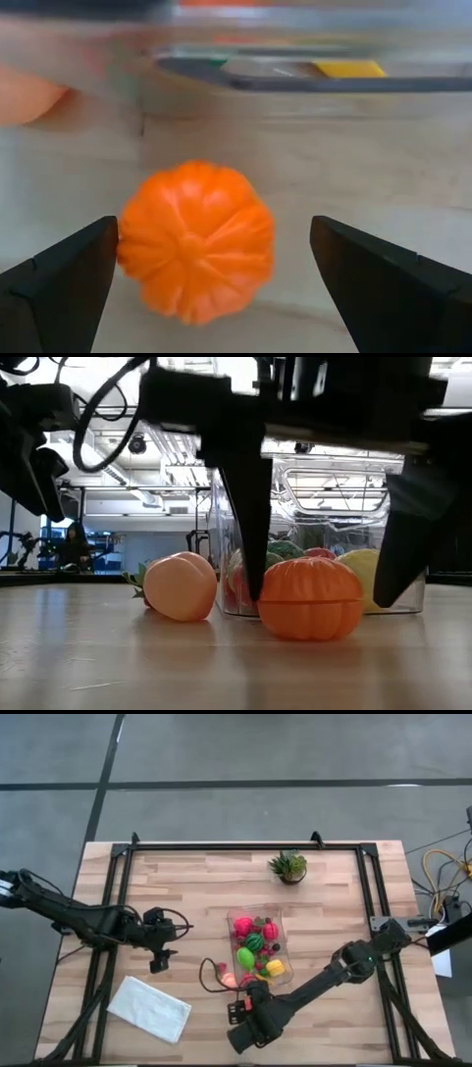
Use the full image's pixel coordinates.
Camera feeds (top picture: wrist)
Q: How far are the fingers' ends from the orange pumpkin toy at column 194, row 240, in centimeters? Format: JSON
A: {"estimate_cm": 1.8}
